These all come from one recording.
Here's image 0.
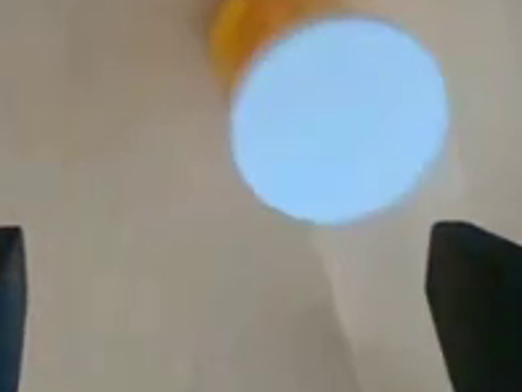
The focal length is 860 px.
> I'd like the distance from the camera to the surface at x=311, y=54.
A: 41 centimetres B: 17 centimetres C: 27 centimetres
B
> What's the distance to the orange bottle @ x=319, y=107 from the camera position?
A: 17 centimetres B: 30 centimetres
A
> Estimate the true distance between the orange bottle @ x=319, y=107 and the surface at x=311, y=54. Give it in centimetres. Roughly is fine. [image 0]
1 centimetre
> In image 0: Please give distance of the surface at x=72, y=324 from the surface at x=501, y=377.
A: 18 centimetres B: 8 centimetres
A
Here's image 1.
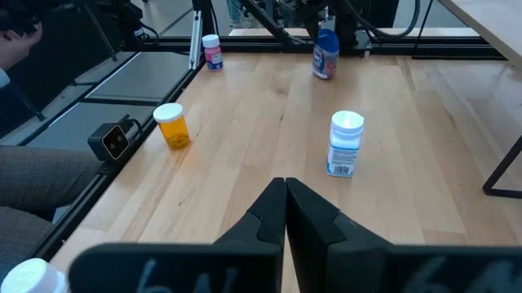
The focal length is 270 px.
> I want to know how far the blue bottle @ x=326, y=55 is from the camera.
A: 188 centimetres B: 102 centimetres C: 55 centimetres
C
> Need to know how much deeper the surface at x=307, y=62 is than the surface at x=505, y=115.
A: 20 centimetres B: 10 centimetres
A
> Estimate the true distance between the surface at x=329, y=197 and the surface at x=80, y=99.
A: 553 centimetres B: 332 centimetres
B
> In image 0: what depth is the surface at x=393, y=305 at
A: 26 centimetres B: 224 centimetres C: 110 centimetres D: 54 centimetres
A
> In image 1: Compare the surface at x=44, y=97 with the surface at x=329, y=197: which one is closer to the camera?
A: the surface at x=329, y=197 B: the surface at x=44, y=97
A
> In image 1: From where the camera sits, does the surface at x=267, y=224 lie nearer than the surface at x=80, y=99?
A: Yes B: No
A
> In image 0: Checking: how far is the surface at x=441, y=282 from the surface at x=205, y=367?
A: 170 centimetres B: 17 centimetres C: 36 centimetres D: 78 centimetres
B
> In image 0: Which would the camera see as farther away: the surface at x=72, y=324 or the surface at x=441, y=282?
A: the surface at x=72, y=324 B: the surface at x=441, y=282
A
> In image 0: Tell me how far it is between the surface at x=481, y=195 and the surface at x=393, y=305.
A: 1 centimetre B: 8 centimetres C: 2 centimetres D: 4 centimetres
D
